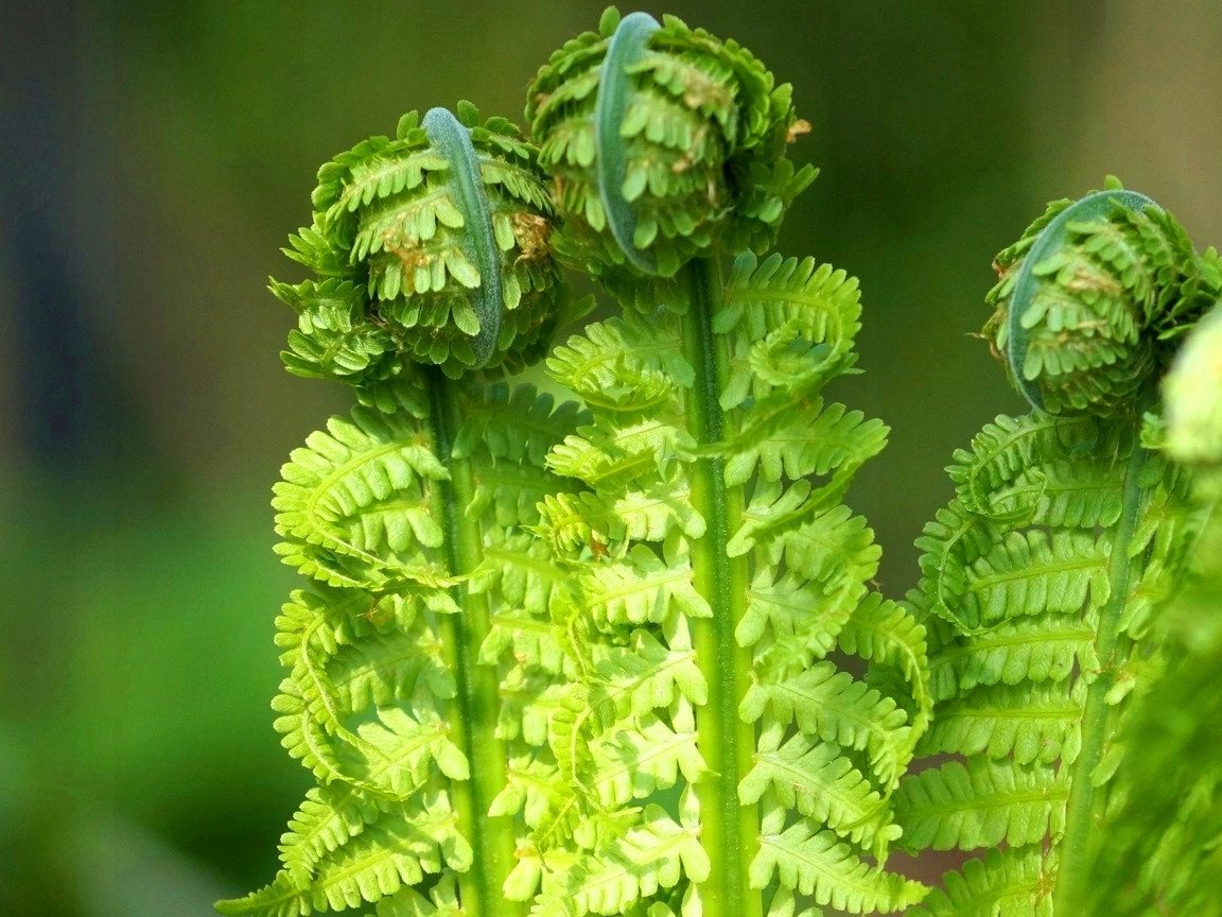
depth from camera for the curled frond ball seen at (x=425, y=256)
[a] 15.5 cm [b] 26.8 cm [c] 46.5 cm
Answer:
b
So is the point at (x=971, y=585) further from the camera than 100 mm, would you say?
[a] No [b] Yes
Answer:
b
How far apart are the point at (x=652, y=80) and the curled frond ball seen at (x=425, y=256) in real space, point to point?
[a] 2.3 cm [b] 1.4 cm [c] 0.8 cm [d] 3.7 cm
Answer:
d
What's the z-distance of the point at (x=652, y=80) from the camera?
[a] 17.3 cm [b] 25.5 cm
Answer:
b
